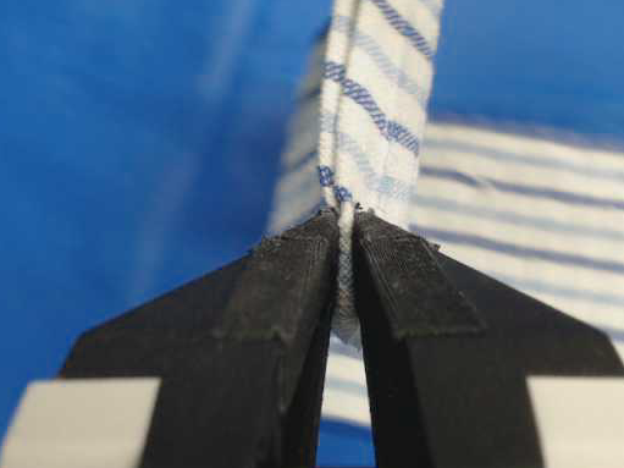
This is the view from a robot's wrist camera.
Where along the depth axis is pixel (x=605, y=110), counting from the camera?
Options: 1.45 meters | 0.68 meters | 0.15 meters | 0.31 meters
0.31 meters
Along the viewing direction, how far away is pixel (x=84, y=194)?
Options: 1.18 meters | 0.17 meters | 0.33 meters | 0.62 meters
0.33 meters
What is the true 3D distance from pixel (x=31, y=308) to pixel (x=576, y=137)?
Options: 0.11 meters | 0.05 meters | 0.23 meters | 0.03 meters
0.23 meters
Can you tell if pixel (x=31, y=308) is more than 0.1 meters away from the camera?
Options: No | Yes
Yes
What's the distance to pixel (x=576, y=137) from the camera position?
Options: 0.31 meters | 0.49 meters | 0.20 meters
0.31 meters
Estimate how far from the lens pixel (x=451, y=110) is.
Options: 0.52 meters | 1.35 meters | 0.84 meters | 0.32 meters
0.32 meters
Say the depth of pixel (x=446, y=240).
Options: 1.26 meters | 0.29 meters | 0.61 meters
0.29 meters
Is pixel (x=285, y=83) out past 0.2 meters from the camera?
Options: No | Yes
Yes
